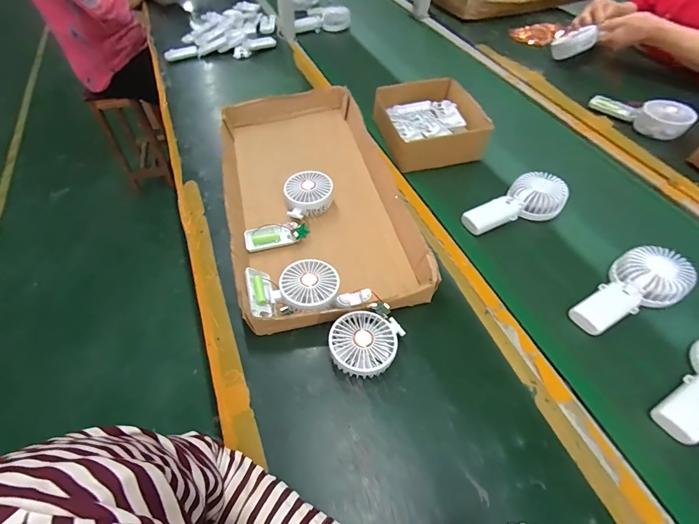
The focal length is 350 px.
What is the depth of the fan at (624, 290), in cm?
49.5
